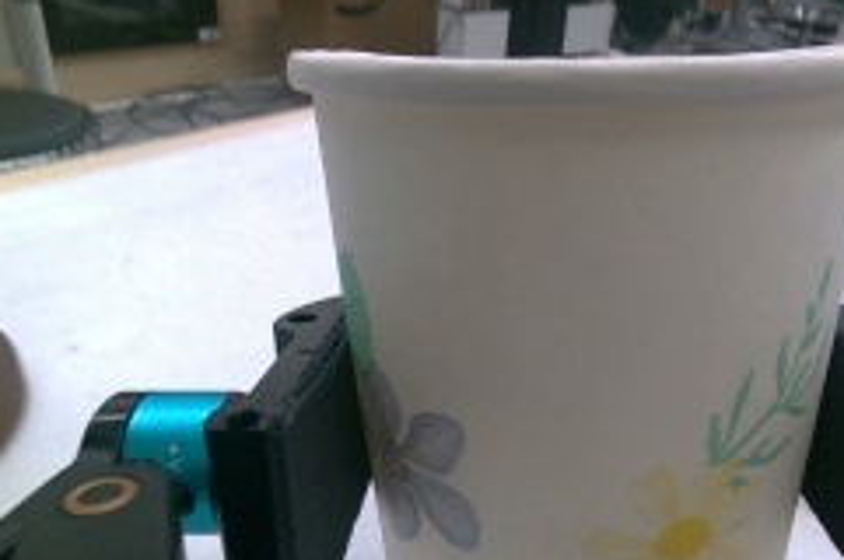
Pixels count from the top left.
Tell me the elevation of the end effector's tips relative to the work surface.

about 7.4 centimeters

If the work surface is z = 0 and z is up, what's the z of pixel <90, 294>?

about 0.0 centimeters

